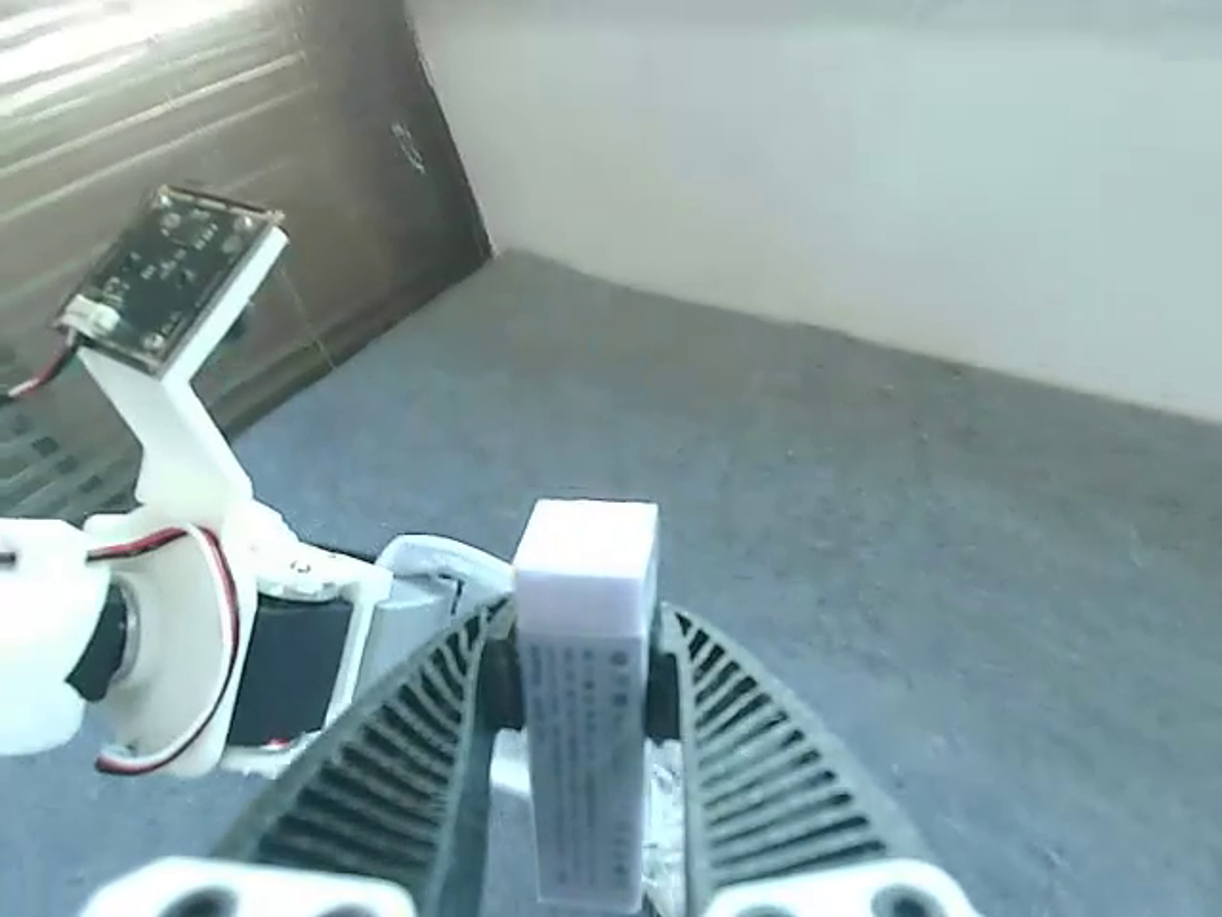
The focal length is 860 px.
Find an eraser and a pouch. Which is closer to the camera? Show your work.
Eraser: pixel (585, 698), depth ≈ 12.0 cm
Pouch: pixel (432, 574), depth ≈ 23.4 cm
Comparison: 12.0 < 23.4
Closer: eraser
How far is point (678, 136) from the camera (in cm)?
59.9
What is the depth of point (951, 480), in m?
0.492
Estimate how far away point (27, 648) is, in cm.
16.8
